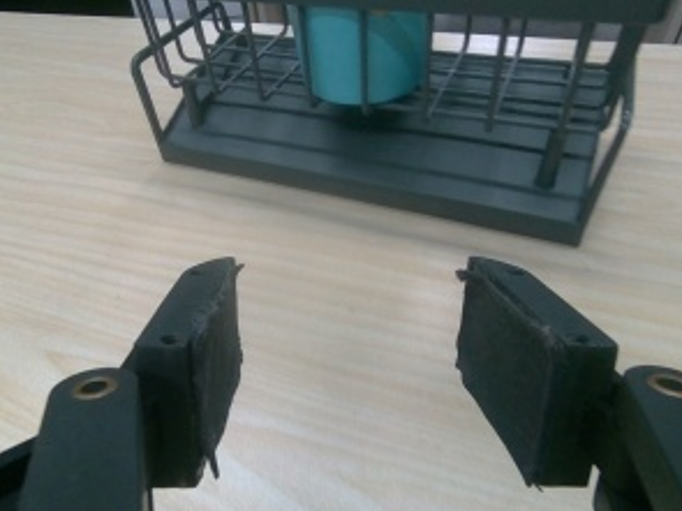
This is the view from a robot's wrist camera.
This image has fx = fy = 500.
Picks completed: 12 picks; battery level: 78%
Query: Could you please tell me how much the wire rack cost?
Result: Sorry, I can't tell its price.
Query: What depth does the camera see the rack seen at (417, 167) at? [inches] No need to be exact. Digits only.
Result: 10
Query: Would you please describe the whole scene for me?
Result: A dark wire rack stands on a light tabletop, with a teal container inside it. In the foreground, two black gripper fingers are held apart, with nothing between them but the bare tabletop.
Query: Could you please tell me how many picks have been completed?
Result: So far, 12 picks have been completed.
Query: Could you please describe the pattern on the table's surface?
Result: The table has a light wood-grain pattern.
